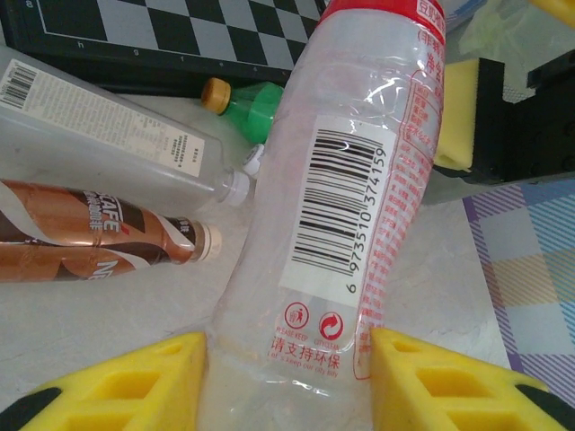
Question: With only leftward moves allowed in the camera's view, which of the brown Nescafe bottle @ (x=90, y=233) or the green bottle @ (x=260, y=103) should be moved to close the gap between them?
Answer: the green bottle

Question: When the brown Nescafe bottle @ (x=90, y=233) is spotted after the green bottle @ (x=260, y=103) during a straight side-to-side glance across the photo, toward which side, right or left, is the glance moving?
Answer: left

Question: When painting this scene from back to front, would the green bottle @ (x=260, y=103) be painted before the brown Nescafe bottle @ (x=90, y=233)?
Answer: yes

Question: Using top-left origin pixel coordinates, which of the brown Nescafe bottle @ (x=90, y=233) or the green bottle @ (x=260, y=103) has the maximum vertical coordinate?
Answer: the brown Nescafe bottle

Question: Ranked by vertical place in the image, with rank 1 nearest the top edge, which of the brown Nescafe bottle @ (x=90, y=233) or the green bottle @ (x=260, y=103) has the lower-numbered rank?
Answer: the green bottle

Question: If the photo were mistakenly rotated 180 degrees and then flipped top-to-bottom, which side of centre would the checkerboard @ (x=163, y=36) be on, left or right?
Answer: right

